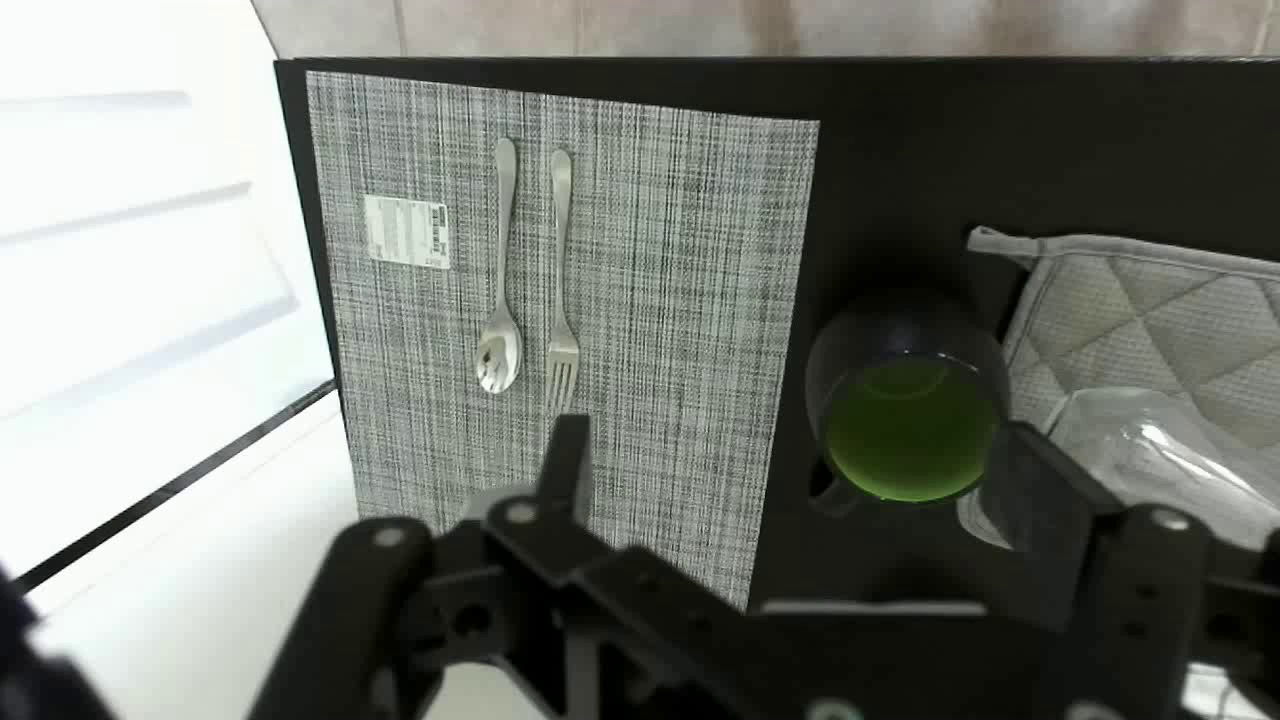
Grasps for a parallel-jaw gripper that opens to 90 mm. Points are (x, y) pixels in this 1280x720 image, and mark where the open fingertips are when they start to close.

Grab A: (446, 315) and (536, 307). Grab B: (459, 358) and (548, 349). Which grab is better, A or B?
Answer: B

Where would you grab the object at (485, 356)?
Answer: [[468, 353], [537, 354]]

